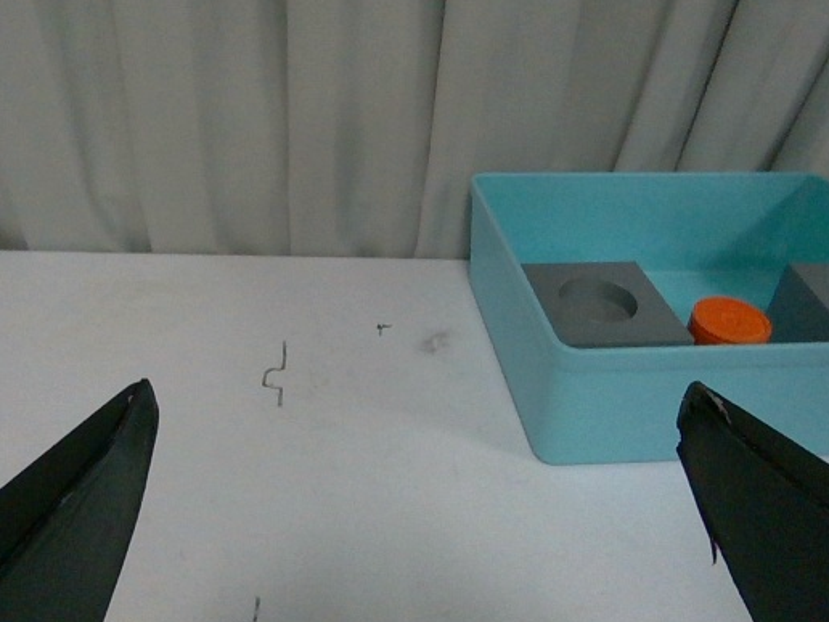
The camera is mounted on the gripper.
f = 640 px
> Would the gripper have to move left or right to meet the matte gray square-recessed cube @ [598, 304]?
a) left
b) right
b
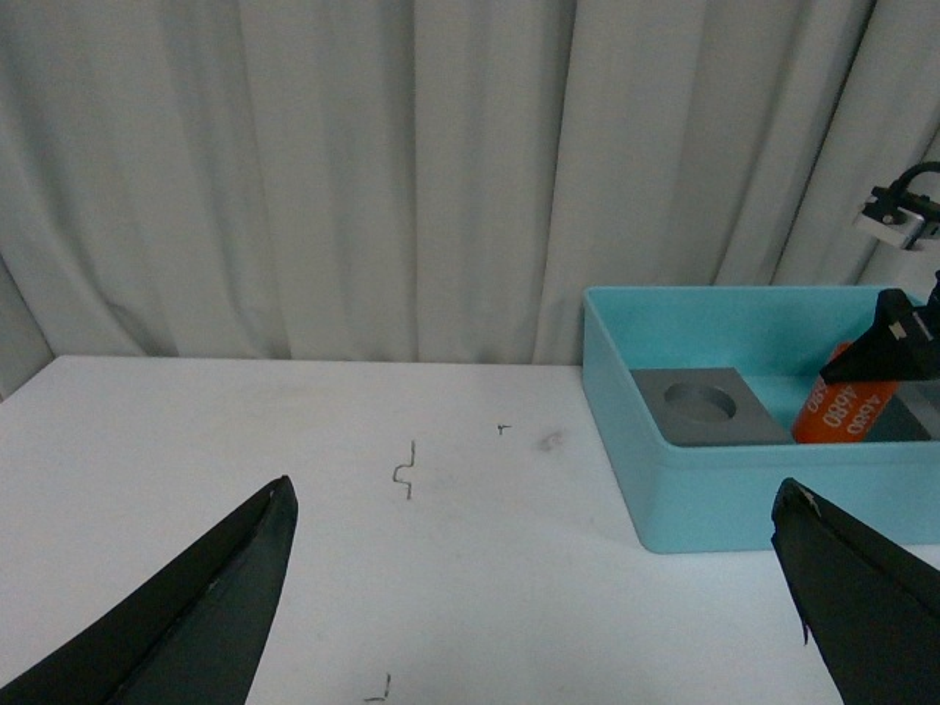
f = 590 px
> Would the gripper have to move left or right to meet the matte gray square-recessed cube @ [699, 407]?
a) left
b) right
b
